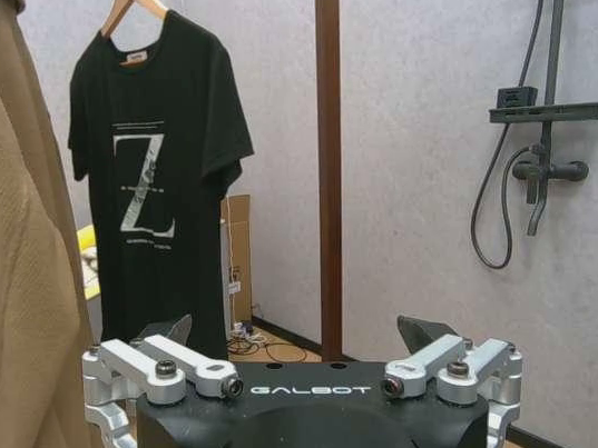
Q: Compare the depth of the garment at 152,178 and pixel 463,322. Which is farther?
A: pixel 463,322
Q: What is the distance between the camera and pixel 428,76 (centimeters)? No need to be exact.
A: 156 cm
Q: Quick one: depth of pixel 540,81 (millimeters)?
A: 1319 mm
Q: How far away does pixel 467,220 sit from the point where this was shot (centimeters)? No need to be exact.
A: 154 cm
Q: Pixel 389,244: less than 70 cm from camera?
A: no
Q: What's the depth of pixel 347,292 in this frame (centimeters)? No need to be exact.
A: 197 cm
